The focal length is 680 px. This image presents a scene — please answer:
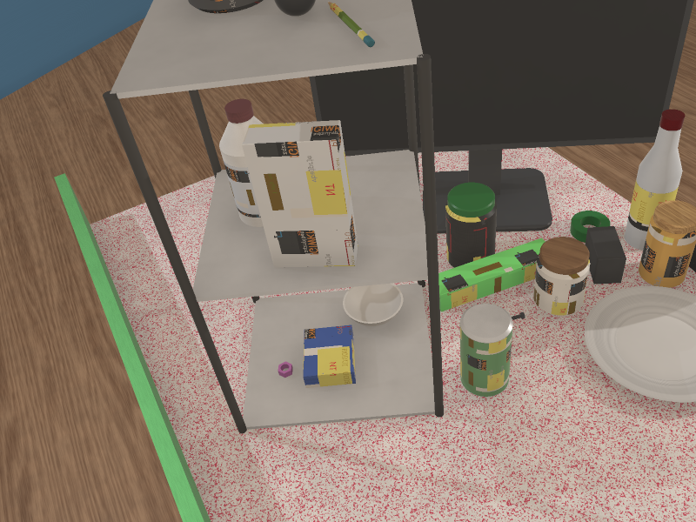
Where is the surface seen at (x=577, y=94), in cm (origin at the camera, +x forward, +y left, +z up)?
(106.1, -35.6, 25.9)

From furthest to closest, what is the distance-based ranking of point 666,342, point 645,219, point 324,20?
point 645,219, point 666,342, point 324,20

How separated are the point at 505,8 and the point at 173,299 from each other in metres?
0.687

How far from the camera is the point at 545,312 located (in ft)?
3.356

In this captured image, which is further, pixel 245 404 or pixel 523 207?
pixel 523 207

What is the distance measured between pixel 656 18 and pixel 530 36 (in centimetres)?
17.4

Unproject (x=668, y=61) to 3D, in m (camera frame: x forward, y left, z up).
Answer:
(1.011, -0.474, 0.295)

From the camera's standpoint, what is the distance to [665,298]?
999mm

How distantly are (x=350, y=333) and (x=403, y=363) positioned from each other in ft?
0.287

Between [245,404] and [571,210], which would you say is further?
[571,210]

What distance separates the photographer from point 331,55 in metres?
0.588

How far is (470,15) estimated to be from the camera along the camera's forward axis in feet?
3.250

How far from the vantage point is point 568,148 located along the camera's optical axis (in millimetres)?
2527

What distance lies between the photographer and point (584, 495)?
0.812 m

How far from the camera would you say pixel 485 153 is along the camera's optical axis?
1.163 m

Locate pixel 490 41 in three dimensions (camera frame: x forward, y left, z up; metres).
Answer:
(1.015, -0.211, 0.326)

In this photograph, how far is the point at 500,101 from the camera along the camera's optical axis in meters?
1.082

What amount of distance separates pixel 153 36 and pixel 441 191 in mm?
693

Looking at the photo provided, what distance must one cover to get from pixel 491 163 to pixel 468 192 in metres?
0.161

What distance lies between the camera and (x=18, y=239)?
251.2cm

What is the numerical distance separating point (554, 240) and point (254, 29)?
551mm

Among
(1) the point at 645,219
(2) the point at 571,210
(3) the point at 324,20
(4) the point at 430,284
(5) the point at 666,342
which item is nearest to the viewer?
(3) the point at 324,20

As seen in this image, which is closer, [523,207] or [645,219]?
[645,219]
